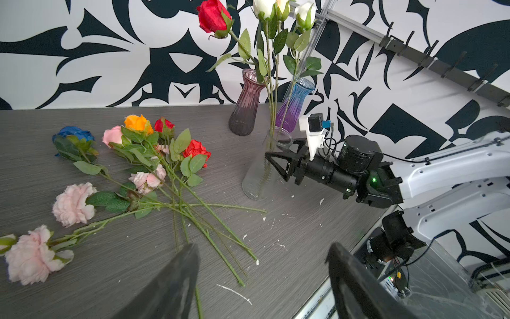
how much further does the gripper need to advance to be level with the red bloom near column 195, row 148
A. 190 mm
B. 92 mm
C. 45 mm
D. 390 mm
D.
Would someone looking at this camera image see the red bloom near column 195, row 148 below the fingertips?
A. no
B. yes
A.
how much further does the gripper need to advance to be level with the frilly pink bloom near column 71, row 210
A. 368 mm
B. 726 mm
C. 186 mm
C.
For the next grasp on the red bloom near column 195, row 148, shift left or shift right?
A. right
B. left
B.
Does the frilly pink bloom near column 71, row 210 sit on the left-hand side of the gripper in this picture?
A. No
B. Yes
B.
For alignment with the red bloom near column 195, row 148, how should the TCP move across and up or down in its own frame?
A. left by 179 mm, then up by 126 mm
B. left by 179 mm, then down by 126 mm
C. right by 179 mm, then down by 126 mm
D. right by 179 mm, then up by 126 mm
B.
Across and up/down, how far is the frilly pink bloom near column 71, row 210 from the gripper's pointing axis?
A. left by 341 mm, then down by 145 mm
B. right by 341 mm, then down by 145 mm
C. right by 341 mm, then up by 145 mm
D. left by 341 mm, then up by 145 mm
A.
